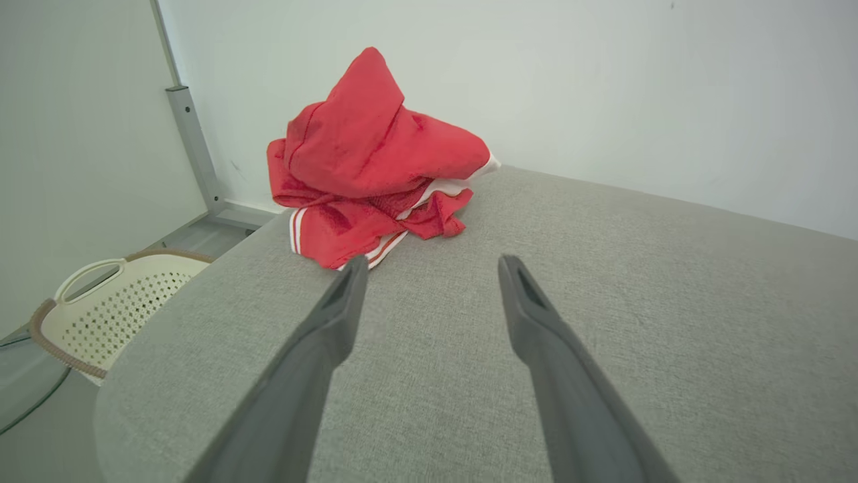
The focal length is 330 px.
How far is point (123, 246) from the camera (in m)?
0.629
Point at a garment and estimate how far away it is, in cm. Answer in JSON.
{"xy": [373, 166], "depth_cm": 26.0}
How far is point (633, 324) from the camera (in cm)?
23.9
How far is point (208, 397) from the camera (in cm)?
20.3
